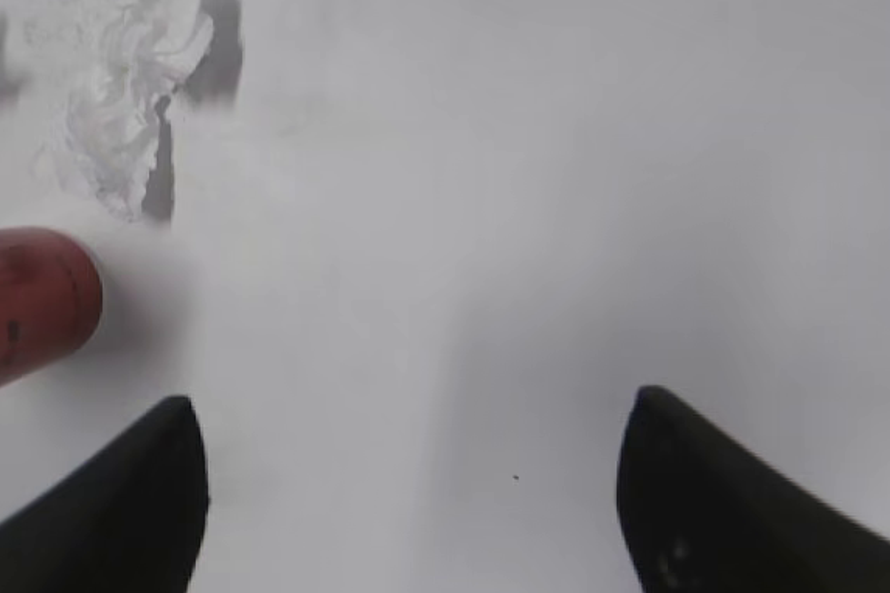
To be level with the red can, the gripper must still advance 0.122 m.
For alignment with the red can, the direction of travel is left.
